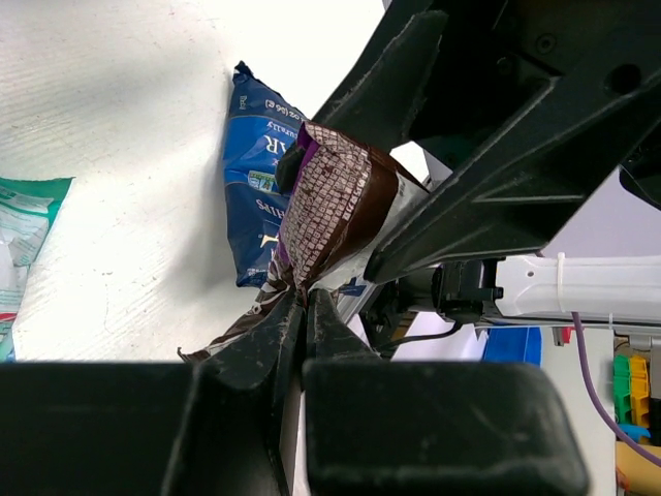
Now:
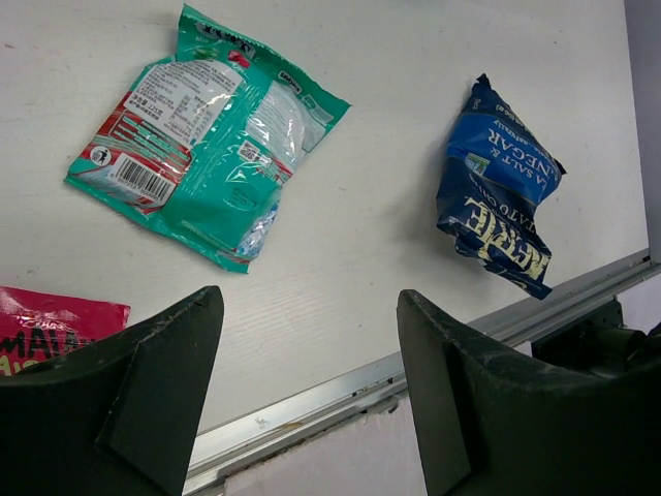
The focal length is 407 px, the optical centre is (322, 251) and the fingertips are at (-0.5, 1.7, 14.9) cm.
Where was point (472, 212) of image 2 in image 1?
[271, 252]
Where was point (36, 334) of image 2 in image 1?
out of view
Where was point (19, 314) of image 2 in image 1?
out of view
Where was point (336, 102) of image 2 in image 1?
[49, 185]
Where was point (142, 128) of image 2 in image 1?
out of view
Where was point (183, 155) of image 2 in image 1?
out of view
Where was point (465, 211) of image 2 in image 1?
[263, 254]
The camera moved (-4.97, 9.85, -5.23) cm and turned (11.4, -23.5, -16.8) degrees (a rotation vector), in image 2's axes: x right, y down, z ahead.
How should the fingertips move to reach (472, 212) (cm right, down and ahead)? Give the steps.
Same point in image 1: (271, 252)
Lens distortion: small
With the camera's turn undone = (271, 252) rotated by (-11.4, 23.5, 16.8) degrees = (430, 345)
Disparity in y = 345 - 212 = 133 px
Pixels from centre = 345 - 251 = 94 px
Depth = (focal length · move down - pixels from centre · move ahead) / disparity = (407 · 9.85 - 94 · (-5.23)) / 133 = (4008.95 - (-491.62)) / 133 = 4500.57 / 133 = 33.8 cm
Right of the camera = (x - centre x) · depth / focal length = (472 - 322) · 33.8 / 407 = 12.5 cm
Down from the camera = (y - centre y) · depth / focal length = (212 - 251) · 33.8 / 407 = -3.2 cm
From the fingertips = (right, down, depth) - fingertips = (12.5, -3.2, 33.8) - (-0.5, 1.7, 14.9) = (13.0, -4.9, 18.9) cm
Between the fingers? no
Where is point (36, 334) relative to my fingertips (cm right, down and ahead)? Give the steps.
Same point in image 1: out of view, so can't triangulate
Estimated depth ≈ 22.3 cm
Right of the camera ≈ -15.9 cm
Down from the camera ≈ 4.6 cm
From the fingertips = (right, down, depth) - fingertips = (-15.9, 4.6, 22.3) - (-0.5, 1.7, 14.9) = (-15.4, 2.9, 7.4) cm
Between the fingers? no
